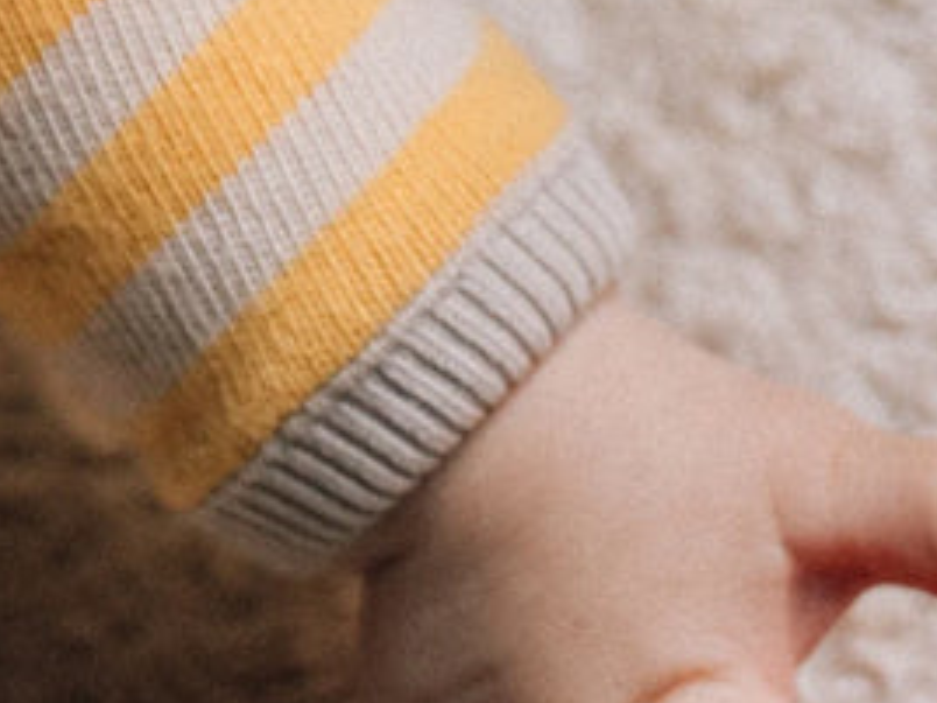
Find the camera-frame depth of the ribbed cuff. 0.350 m
